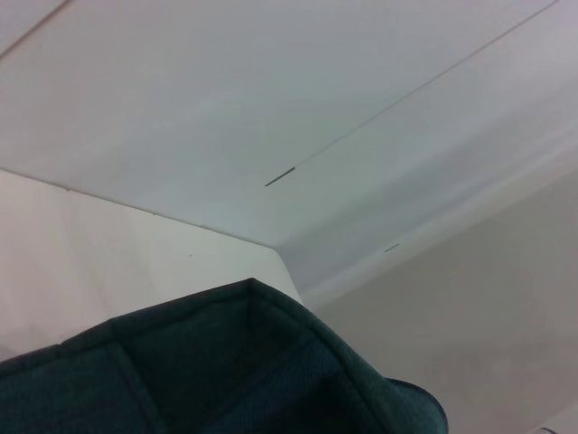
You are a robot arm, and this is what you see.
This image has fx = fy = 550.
From the viewpoint of this photo, pixel (x=209, y=271) is 65.2 cm away.
From the viewpoint of this photo, pixel (x=417, y=294) is 146.5 cm away.
From the viewpoint of this photo, pixel (x=41, y=278) is 39.8 cm away.
From the viewpoint of this photo, pixel (x=321, y=79) is 49.4 cm away.
From the viewpoint of this photo, pixel (x=90, y=250) is 46.8 cm away.
From the viewpoint of this photo, pixel (x=296, y=45) is 43.5 cm away.
Pixel (x=235, y=238) lies at roughly 78.4 cm from the camera.
